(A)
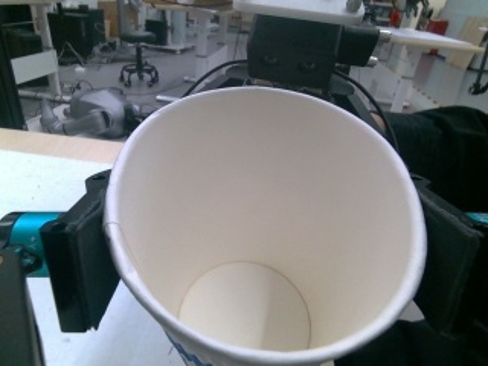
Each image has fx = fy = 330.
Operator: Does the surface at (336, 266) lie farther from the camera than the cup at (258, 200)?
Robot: No.
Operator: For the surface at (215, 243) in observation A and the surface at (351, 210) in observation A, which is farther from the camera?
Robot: The surface at (215, 243) in observation A.
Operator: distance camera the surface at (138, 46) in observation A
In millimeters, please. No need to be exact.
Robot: 2979mm.
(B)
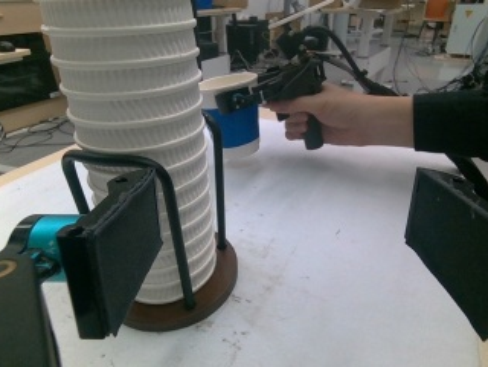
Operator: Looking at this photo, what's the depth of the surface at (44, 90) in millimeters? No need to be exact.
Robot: 2485mm.
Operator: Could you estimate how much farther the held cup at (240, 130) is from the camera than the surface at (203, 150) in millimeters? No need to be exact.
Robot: 192mm.
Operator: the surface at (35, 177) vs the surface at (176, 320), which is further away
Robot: The surface at (35, 177).
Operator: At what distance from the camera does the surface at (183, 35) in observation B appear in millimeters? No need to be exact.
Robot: 172mm.
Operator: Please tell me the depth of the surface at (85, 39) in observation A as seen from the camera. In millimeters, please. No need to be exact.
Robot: 3192mm.
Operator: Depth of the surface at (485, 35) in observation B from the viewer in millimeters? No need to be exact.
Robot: 2400mm.
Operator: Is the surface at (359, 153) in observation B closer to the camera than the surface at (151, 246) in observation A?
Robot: No.
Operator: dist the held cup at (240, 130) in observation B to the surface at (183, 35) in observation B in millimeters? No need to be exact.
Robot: 231mm.
